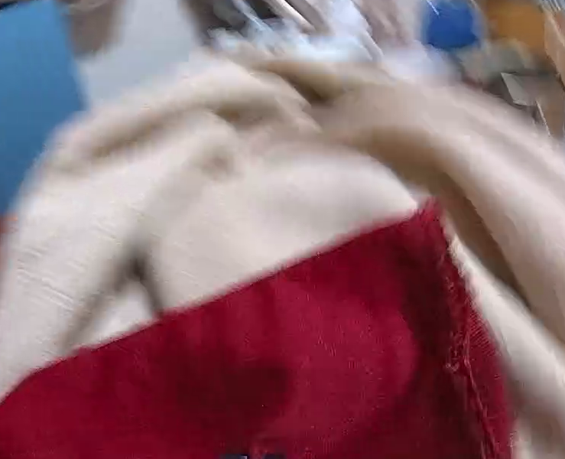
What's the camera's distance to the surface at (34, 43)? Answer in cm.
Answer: 83.0
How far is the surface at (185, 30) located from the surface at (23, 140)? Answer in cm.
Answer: 57.4
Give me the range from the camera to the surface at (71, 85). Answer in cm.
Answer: 87.7
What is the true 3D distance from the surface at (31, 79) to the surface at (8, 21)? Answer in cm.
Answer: 15.7
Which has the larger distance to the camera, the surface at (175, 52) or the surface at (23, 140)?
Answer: surface at (175, 52)
